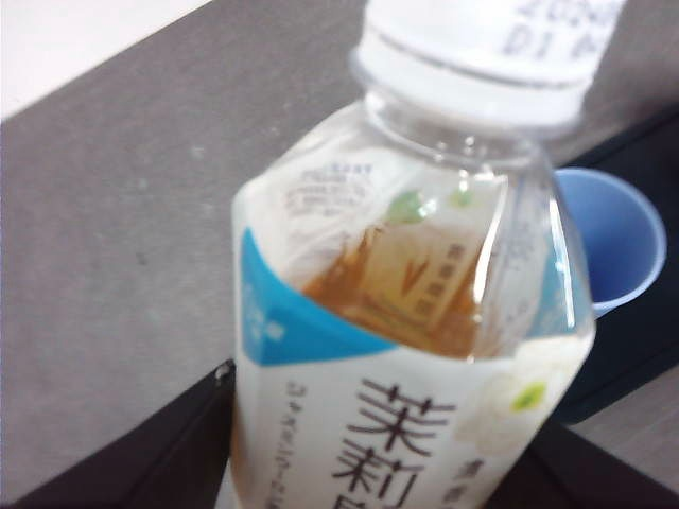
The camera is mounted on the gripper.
Checking: how far is the surface at 10,56 from my camera right now? Round it. Answer in a sentence. -> It's about 52 cm away.
Say the depth of the surface at 206,431. Round it. Tell me briefly. -> Maybe 10 cm.
Let me know the depth of the surface at 431,288. Round it. Answer in a sentence. -> The depth is 14 cm.
What is the true 3D distance from the surface at 59,218 to the surface at 317,287? Round it. Tell me briefly. -> About 49 cm apart.
how far away is the surface at 9,341 from the surface at 206,431
Round it. Tell me briefly. -> Close to 47 cm.
Is the surface at 439,489 nearer the camera than the surface at 317,287, or is it the reverse? Answer in a sentence. -> That would be the surface at 439,489.
How distant is the surface at 431,288 from the surface at 10,56? Round it. Tell me briefly. -> Straight line: 59 cm.
Quick one: depth of the surface at 59,218? Round it. Answer in a sentence. -> The surface at 59,218 sits about 51 cm away.
